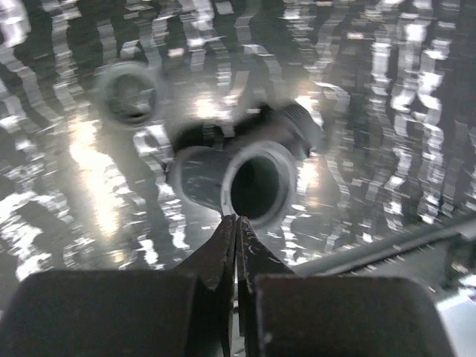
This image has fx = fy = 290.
Any idea how wide the small black round collar is in centimeters? A rough figure will do. Use a full sentence.
Answer:
For the small black round collar, the width is 5 cm.
How far is the black plastic t-shaped fitting seen at (208, 168) to the small black round collar seen at (129, 93) in centimeters? A rough figure will do. Use a full sentence.
Answer:
Measured point to point, the black plastic t-shaped fitting and the small black round collar are 10 cm apart.
